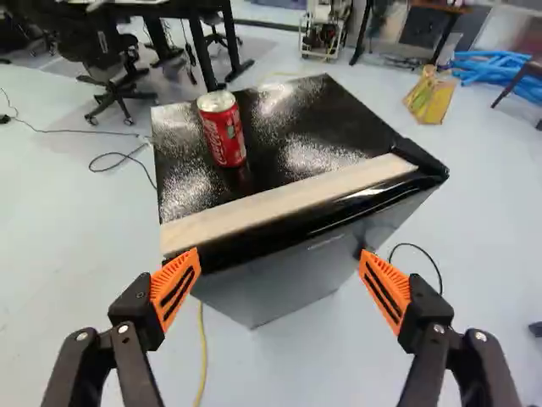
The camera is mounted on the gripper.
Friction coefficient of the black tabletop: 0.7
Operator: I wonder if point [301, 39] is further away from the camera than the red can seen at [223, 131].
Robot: Yep
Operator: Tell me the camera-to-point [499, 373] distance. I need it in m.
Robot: 0.082
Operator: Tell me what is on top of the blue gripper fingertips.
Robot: The gripper fingertips are orange, not blue, and nothing is resting on them.
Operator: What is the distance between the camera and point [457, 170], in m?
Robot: 1.488
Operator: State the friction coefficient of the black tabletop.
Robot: 0.7
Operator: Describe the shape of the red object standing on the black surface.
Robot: An upright cylinder
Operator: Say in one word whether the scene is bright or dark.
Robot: Bright
